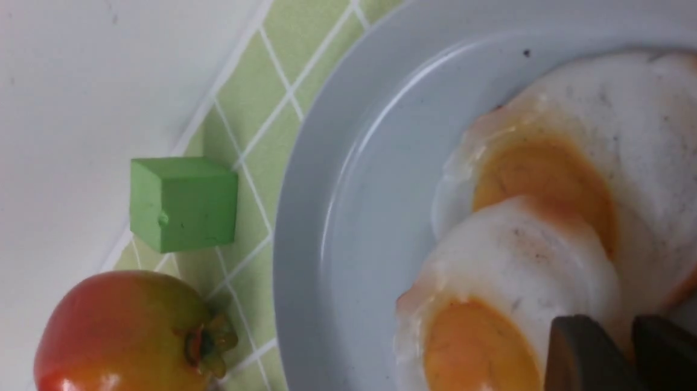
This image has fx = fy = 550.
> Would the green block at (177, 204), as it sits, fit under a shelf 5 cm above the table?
yes
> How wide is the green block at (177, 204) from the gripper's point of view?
about 4.8 cm
